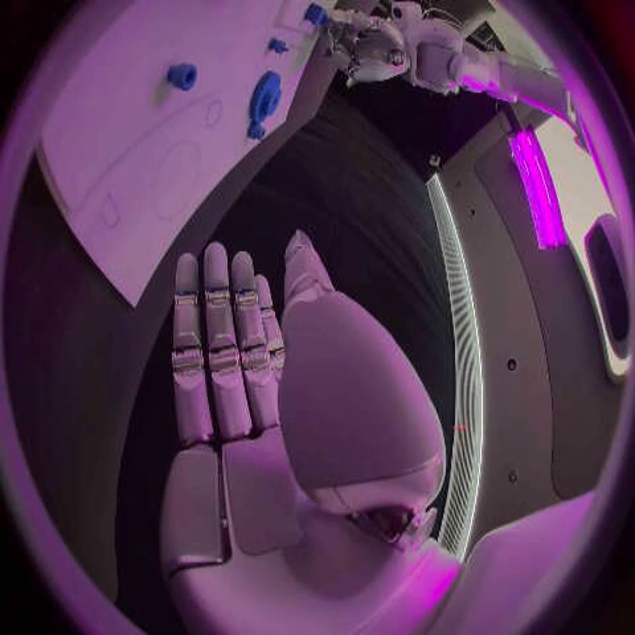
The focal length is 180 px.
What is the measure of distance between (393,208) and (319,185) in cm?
72.1

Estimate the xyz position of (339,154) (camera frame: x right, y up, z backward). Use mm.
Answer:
(204, 1007, -1171)

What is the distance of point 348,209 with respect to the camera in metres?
1.043

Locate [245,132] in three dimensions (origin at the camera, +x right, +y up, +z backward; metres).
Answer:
(-0.088, 0.191, -0.177)

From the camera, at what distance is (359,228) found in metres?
1.045

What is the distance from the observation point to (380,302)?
0.979m

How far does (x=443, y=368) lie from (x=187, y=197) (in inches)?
62.90

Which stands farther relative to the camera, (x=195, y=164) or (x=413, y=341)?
(x=413, y=341)

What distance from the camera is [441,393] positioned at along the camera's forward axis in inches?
42.86

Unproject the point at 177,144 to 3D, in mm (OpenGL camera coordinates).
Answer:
(-103, 104, -89)

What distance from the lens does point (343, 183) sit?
3.580 ft

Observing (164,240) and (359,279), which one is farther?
(359,279)

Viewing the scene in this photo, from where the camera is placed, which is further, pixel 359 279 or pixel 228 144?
pixel 359 279

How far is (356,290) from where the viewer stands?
91.9 centimetres

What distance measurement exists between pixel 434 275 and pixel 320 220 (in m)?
1.163

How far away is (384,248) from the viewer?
1.113 metres

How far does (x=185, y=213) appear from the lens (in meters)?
0.149

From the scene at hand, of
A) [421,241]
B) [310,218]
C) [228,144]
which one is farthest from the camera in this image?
[421,241]

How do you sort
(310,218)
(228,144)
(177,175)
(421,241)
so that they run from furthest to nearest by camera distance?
1. (421,241)
2. (310,218)
3. (228,144)
4. (177,175)

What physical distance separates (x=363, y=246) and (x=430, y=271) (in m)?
0.817

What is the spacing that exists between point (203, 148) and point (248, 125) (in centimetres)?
8.7

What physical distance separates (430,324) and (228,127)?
1.446m

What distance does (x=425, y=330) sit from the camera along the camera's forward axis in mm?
1135
